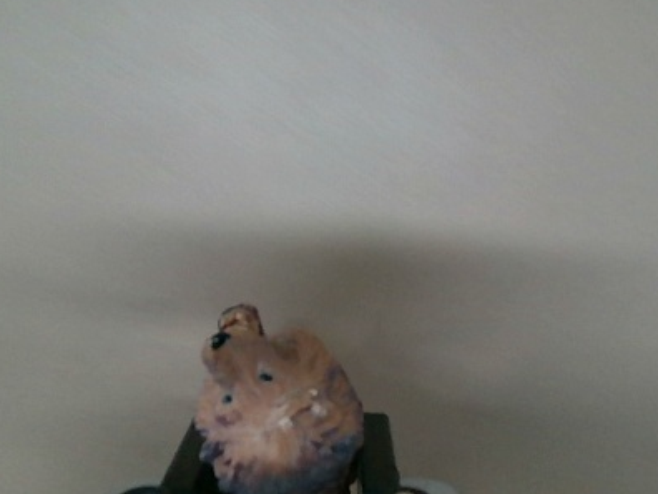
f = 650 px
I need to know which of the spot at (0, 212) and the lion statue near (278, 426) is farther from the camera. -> the spot at (0, 212)
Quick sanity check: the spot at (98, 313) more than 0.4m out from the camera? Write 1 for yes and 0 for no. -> 0
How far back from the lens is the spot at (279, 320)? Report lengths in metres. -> around 0.22m
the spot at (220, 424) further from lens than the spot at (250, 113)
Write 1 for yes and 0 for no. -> 0
